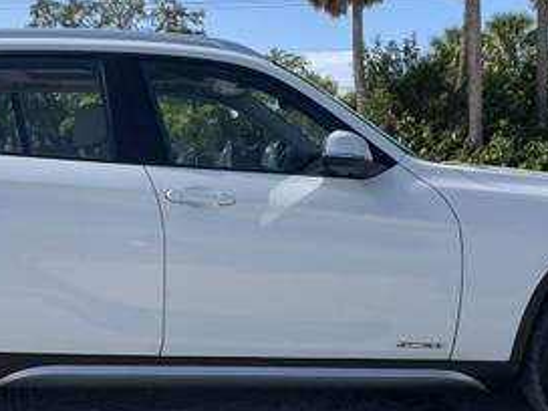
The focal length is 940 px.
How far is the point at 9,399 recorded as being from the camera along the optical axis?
15.3 feet

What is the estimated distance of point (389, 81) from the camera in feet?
78.3

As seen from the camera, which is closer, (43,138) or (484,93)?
(43,138)

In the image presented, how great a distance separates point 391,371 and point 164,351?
0.96 meters

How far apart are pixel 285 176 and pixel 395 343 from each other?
84 centimetres

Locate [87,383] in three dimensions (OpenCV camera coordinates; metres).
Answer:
(-0.76, 0.73, 3.78)

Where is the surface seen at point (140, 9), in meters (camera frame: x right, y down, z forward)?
(-6.06, -8.86, 42.16)

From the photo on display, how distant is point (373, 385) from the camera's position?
13.1 ft

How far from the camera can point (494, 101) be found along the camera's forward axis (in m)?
22.8

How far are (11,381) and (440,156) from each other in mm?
19061

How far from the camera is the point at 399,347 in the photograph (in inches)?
156

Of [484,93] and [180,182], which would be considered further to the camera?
[484,93]

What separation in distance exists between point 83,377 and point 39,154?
0.94 m

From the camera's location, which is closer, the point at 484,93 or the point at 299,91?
the point at 299,91

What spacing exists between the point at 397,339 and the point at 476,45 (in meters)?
18.0

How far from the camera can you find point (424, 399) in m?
4.86

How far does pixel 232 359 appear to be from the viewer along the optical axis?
3.89 m

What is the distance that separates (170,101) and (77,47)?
0.46 meters

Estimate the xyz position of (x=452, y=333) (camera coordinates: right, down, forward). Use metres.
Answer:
(0.74, 0.54, 3.99)

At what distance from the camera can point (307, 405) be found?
4.68 meters

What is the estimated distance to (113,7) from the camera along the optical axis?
42220 mm
